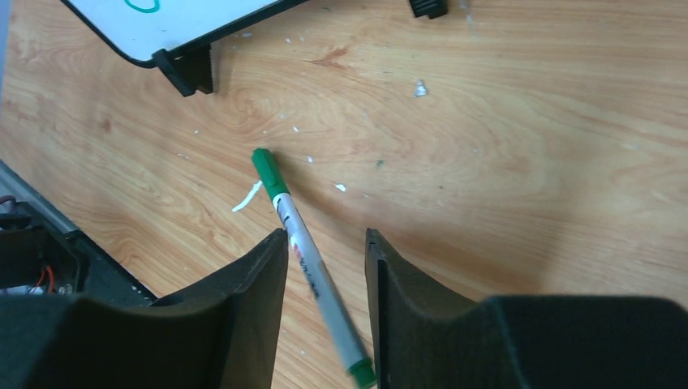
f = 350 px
Prompt: Is pixel 125,133 less than 6.6 inches from the camera? True or false?
Response: False

Prompt: Is pixel 167,61 less than 10 inches from the camera? True or false?
Response: True

Prompt: Is pixel 561,284 less than 3 inches from the camera? True or false?
Response: False

